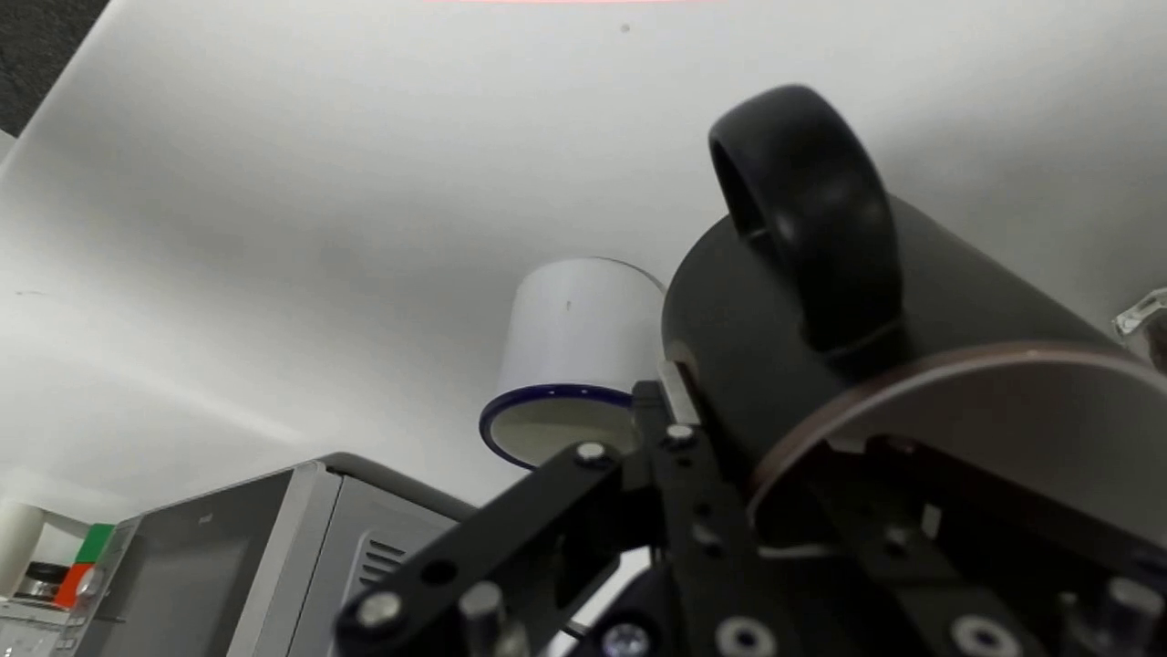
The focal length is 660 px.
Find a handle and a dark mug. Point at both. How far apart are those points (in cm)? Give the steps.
Handle: at (804, 194), depth ≈ 11.6 cm
Dark mug: at (852, 331), depth ≈ 12.1 cm
Gap across the image ≈ 2.6 cm
Depth gap = 12.1 − 11.6 = 0.5 cm
Total distance = √(gap across the image² + depth gap²) = √(2.6² + 0.5²) = 2.6 cm
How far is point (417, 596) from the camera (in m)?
0.087
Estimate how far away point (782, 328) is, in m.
0.134
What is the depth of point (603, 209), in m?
0.287
